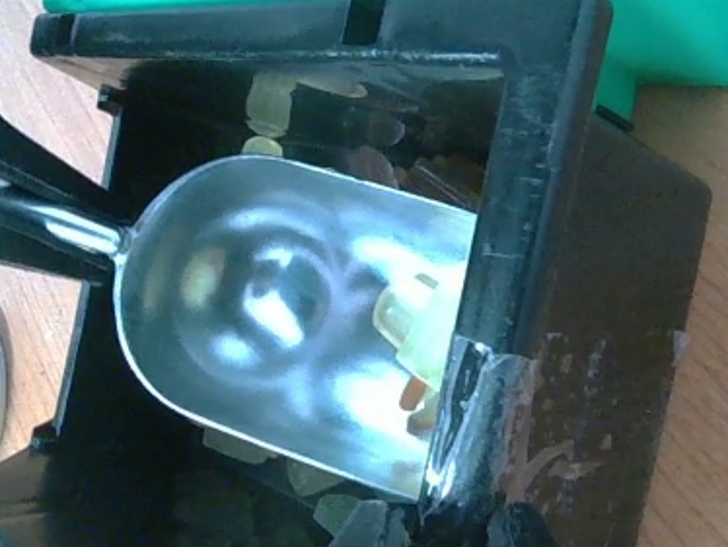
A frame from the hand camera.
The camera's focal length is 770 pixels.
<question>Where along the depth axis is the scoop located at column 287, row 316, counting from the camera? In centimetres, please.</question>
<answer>Around 17 cm.</answer>
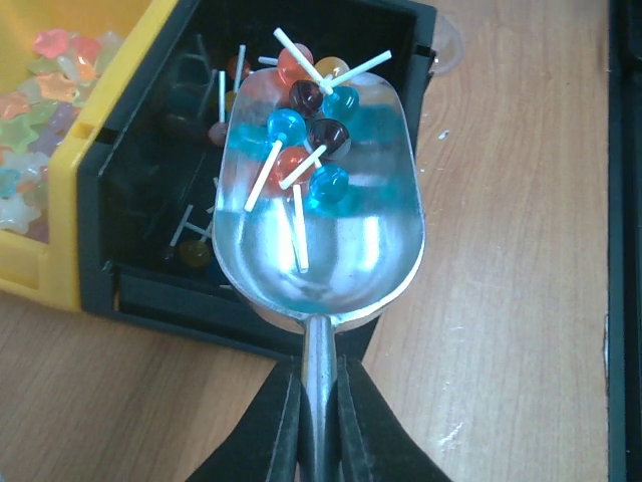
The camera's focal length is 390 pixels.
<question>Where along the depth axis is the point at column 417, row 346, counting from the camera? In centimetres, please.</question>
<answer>Around 20 cm.</answer>
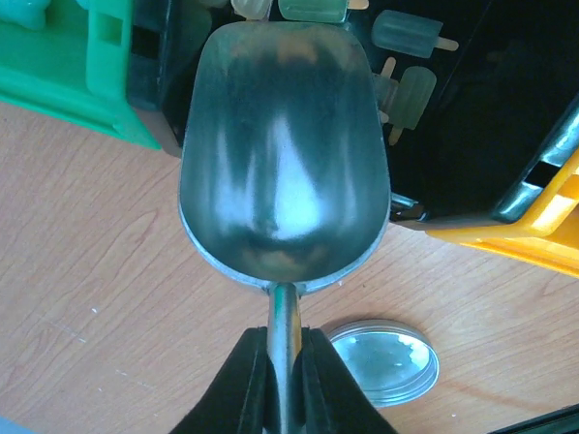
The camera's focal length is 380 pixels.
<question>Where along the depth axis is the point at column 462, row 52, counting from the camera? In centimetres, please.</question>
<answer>Around 16 cm.</answer>
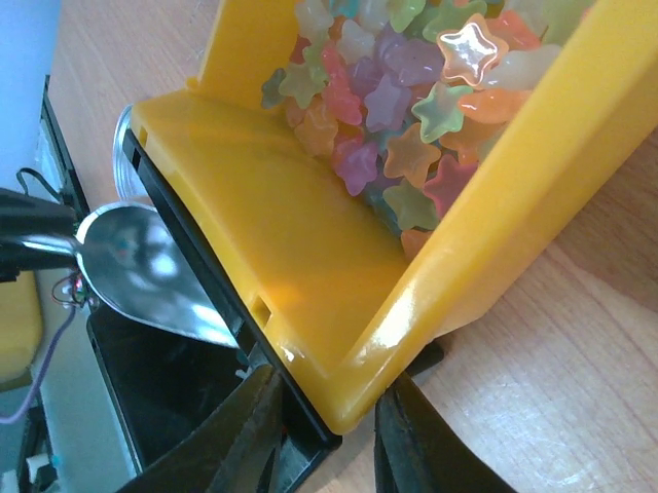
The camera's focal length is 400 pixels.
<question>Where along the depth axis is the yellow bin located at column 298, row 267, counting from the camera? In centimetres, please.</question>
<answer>Around 11 cm.</answer>
